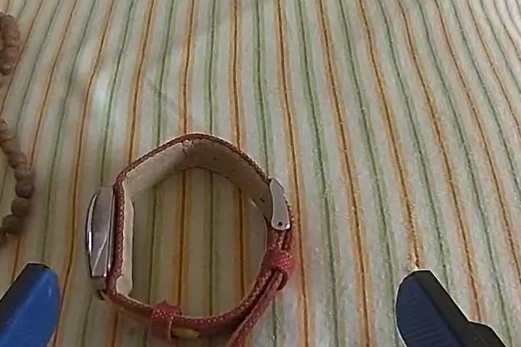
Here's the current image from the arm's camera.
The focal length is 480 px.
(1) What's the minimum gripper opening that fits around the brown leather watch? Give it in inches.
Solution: 2.1 inches.
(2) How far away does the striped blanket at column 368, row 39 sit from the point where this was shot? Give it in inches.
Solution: 7.4 inches.
